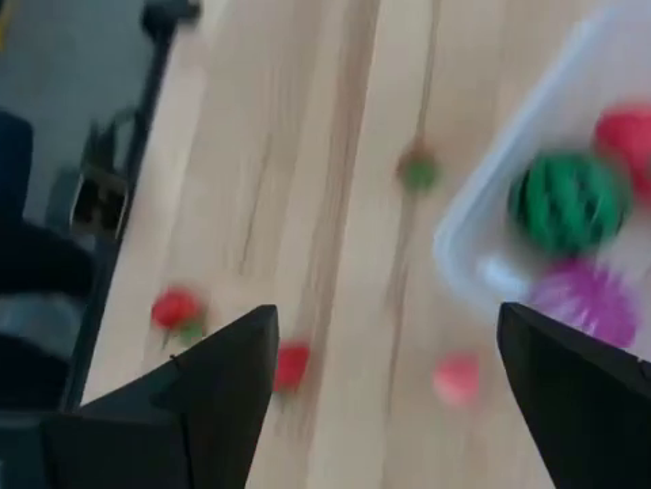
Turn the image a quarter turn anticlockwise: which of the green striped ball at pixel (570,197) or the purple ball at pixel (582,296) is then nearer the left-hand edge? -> the green striped ball
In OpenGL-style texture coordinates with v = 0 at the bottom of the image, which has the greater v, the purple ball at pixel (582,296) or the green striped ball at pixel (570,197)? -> the green striped ball
